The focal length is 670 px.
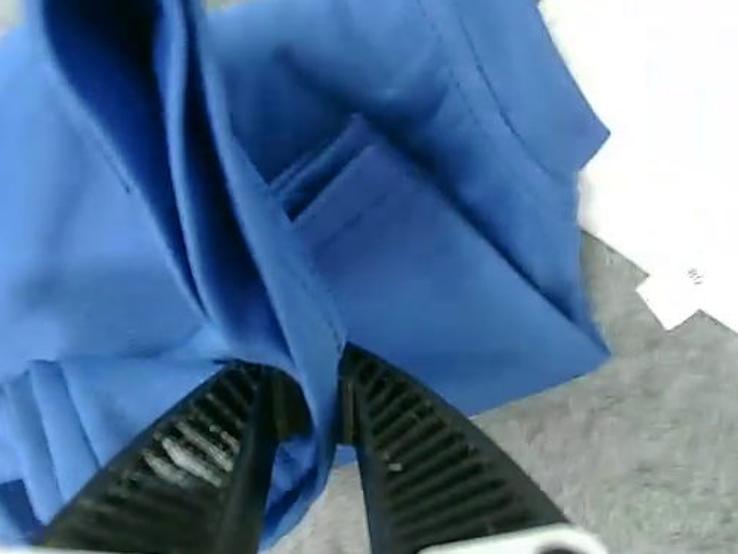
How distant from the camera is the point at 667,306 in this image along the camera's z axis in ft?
0.651

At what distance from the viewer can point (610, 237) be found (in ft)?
0.627

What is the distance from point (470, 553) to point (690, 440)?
0.546ft

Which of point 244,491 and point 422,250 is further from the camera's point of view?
point 422,250

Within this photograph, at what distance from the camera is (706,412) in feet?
0.699

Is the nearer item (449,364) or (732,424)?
(449,364)

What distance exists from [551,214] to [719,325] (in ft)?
0.236

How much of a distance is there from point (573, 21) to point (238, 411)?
5.25 inches

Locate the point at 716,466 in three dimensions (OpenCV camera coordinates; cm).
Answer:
(10.9, 5.9, 21.9)

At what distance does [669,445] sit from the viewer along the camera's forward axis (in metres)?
0.216

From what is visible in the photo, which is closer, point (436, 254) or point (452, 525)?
point (452, 525)

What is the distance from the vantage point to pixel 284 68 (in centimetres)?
15.6

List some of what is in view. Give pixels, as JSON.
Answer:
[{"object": "blue shirt", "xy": [173, 195]}]

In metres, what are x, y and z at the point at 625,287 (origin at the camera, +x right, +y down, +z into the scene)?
(0.075, 0.003, 0.200)

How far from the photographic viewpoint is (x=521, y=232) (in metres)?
0.175

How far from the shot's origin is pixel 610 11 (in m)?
0.175

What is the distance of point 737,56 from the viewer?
0.584 ft

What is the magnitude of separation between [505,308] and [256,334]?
8.4cm
